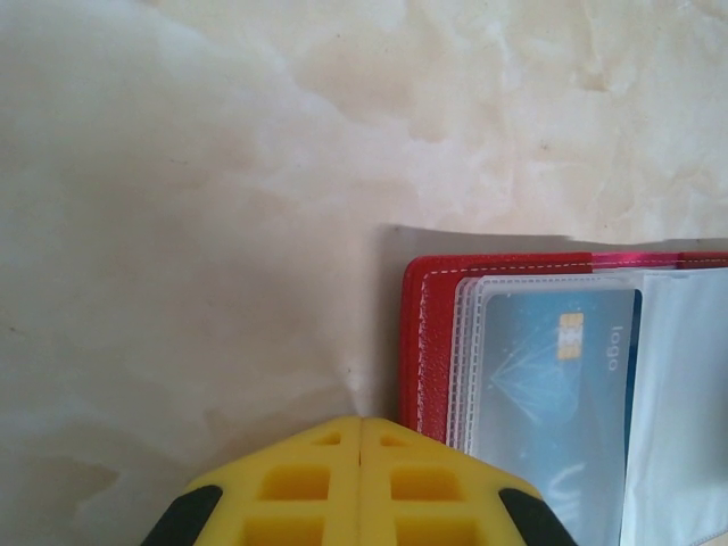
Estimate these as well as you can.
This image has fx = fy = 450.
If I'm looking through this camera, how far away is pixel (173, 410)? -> around 7.8 centimetres
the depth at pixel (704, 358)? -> around 13.8 centimetres
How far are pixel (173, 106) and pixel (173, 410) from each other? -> around 5.2 centimetres
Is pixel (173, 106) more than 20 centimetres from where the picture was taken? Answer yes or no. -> no
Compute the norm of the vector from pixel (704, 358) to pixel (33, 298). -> around 17.4 centimetres
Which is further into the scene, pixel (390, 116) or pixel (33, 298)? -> pixel (390, 116)
